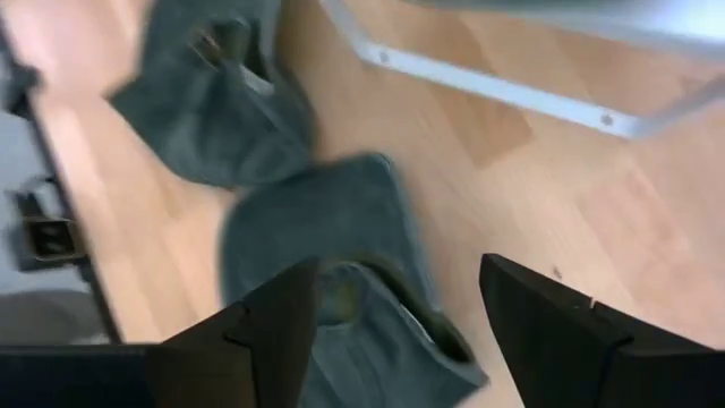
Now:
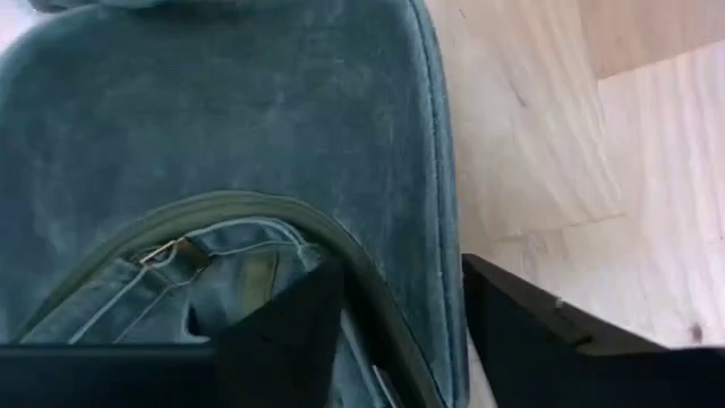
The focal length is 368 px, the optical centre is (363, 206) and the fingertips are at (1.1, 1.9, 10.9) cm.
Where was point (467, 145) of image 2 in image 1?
[431, 211]
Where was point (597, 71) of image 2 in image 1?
[478, 168]
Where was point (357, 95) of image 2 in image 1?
[375, 199]
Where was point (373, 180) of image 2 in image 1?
[388, 233]
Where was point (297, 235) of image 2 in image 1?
[360, 265]
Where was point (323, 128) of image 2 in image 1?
[364, 216]
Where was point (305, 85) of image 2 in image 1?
[351, 200]
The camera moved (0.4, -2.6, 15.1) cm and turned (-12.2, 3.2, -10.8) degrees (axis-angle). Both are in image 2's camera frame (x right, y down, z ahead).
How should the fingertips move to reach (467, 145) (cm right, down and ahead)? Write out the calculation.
Same point in image 1: (431, 211)
Lens distortion: small
Corrected for the turn = (431, 211) rotated by (12.2, -3.2, 10.8) degrees = (416, 143)
Disparity in x = 416 - 467 = -51 px
Pixels from centre = 416 - 363 = 53 px
Depth = (focal length * move right - pixels from centre * move ahead) / disparity = (368 * 0.4 - 53 * 15.1) / (-51) = (147.2 - 800.3) / (-51) = -653.1 / (-51) = 12.8 cm
Right of the camera = (x - centre x) * depth / focal length = (467 - 363) * 12.8 / 368 = 3.6 cm
Down from the camera = (y - centre y) * depth / focal length = (145 - 206) * 12.8 / 368 = -2.1 cm
From the fingertips = (right, down, depth) - fingertips = (3.6, -2.1, 12.8) - (1.1, 1.9, 10.9) = (2.5, -4.0, 1.9) cm
Between the fingers? no
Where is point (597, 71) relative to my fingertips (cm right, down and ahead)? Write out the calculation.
Same point in image 1: (478, 168)
Lens distortion: small
Corrected for the turn = (478, 168) rotated by (12.2, -3.2, 10.8) degrees = (473, 109)
Disparity in x = 473 - 597 = -124 px
Pixels from centre = 473 - 363 = 110 px
Depth = (focal length * move right - pixels from centre * move ahead) / disparity = (368 * 0.4 - 110 * 15.1) / (-124) = (147.2 - 1661) / (-124) = -1513.8 / (-124) = 12.2 cm
Right of the camera = (x - centre x) * depth / focal length = (597 - 363) * 12.2 / 368 = 7.8 cm
Down from the camera = (y - centre y) * depth / focal length = (71 - 206) * 12.2 / 368 = -4.5 cm
From the fingertips = (right, down, depth) - fingertips = (7.8, -4.5, 12.2) - (1.1, 1.9, 10.9) = (6.7, -6.4, 1.3) cm
Between the fingers? no
